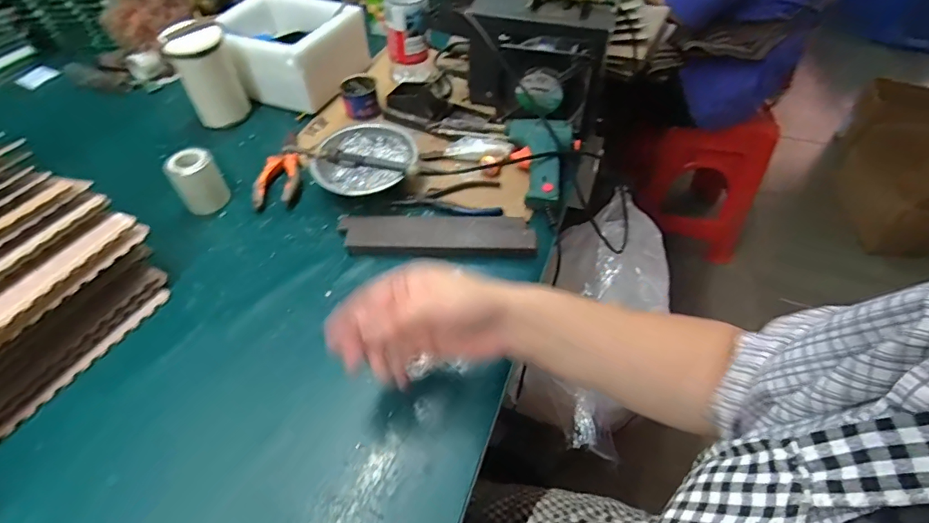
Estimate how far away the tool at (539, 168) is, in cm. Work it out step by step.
Edges: (538, 119), (538, 209)
Actual span across the view ~ 11.2 cm
Span in the image = 209 - 119 = 90 px
Focal length ~ 480 px
Depth = focal length * actual span / span in the image = 480 * 11.2 / 90 = 59.7 cm
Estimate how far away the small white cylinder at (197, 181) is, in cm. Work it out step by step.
Edges: (178, 151), (217, 211)
Actual span across the view ~ 8.7 cm
Span in the image = sqrt((217 - 178)**2 + (211 - 151)**2) = 72 px
Depth = focal length * actual span / span in the image = 480 * 8.7 / 72 = 58.0 cm
